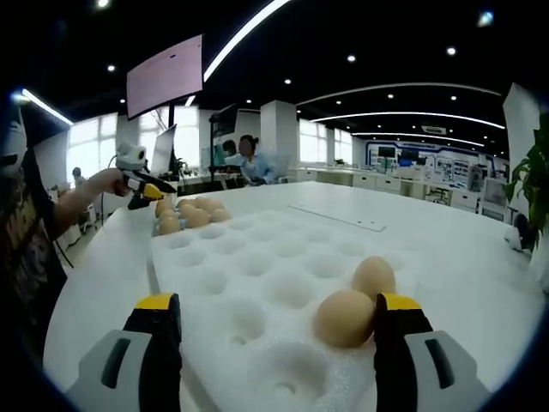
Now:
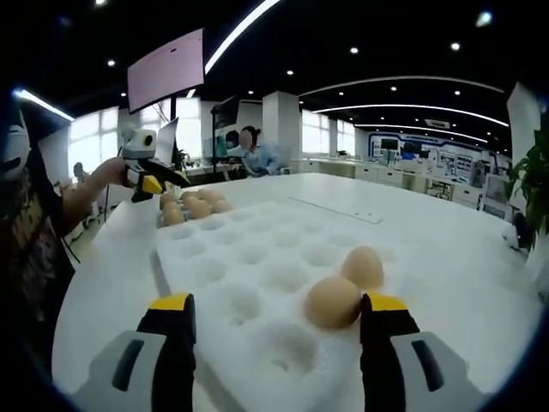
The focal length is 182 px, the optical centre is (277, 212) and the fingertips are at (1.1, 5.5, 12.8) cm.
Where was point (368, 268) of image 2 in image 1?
[380, 278]
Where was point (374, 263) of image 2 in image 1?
[386, 272]
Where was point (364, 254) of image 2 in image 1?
[375, 264]
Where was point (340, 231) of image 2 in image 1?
[345, 240]
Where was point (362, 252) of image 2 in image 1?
[373, 262]
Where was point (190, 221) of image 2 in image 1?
[187, 230]
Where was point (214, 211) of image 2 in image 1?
[212, 220]
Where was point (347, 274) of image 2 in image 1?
[359, 286]
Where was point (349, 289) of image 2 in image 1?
[362, 302]
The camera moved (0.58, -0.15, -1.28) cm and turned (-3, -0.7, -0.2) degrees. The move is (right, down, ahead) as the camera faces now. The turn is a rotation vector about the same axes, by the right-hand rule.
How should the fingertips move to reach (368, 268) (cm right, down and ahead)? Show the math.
Same point in image 1: (380, 278)
Lens distortion: too large to triangulate
Depth ~ 13.5 cm
Right of the camera ~ 7.7 cm
Down from the camera ~ 4.7 cm
Offset = (right, down, depth) - fingertips = (7.7, 4.7, 13.5) - (1.1, 5.5, 12.8) = (6.6, -0.8, 0.7) cm
Between the fingers? no
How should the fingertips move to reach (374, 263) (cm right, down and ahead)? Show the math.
Same point in image 1: (386, 272)
Lens distortion: too large to triangulate
Depth ~ 13.6 cm
Right of the camera ~ 8.3 cm
Down from the camera ~ 4.3 cm
Offset = (right, down, depth) - fingertips = (8.3, 4.3, 13.6) - (1.1, 5.5, 12.8) = (7.2, -1.2, 0.8) cm
Between the fingers? no
